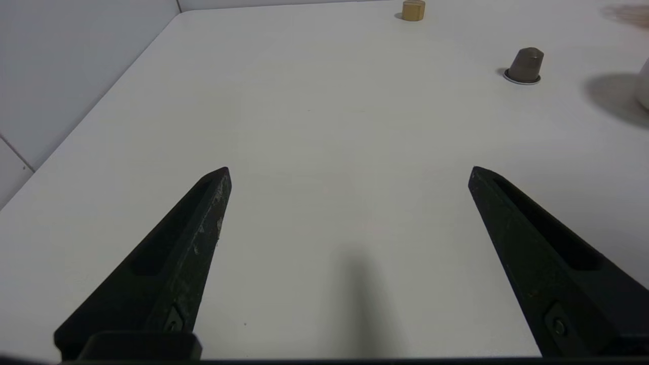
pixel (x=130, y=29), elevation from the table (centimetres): 3.2
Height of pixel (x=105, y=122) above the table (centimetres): 0.0
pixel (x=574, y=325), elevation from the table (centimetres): 10.8
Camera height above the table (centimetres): 18.3
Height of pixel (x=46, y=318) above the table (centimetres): 0.0
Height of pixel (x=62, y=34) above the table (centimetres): 7.1
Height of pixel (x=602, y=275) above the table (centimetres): 11.3
